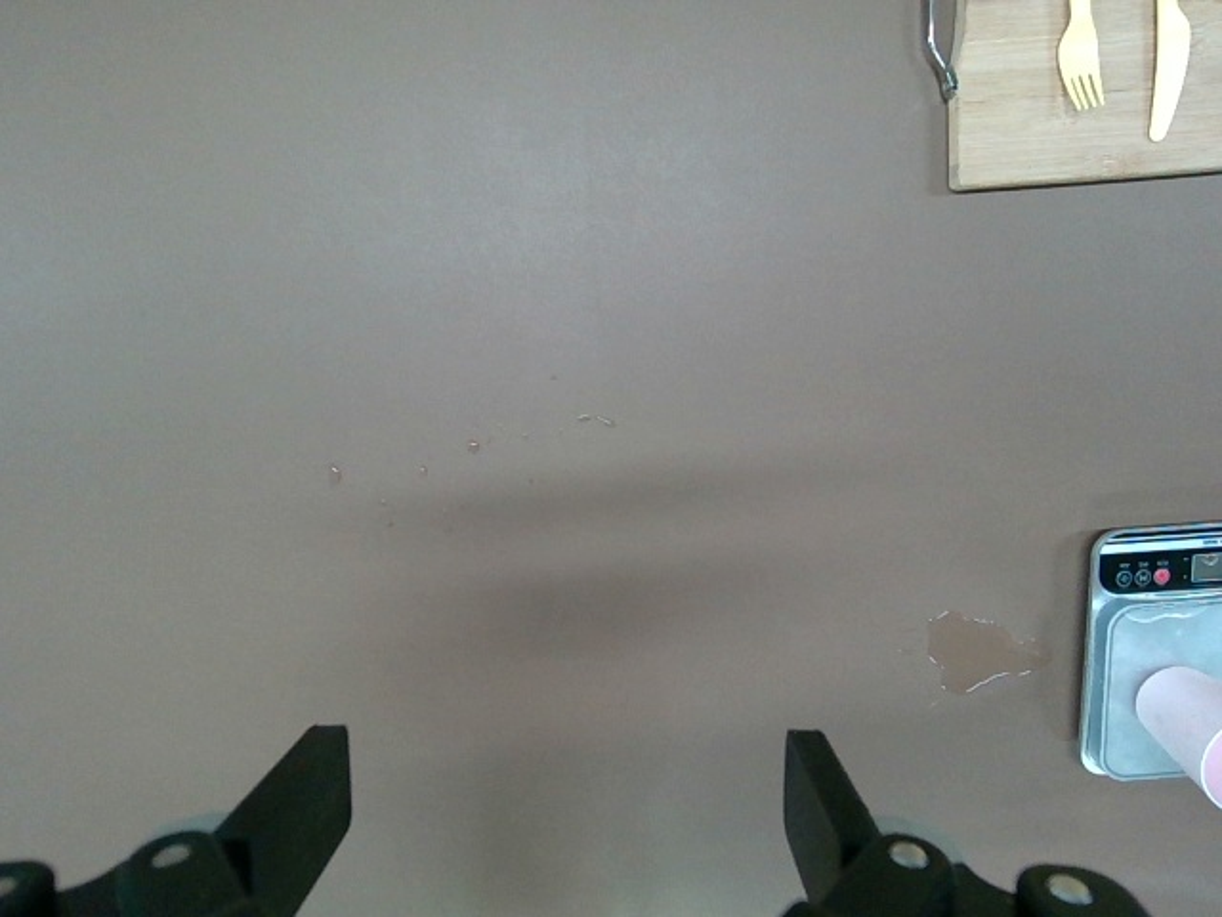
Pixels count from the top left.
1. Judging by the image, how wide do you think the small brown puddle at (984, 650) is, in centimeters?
6.9 centimeters
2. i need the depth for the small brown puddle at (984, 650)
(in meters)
0.585 meters
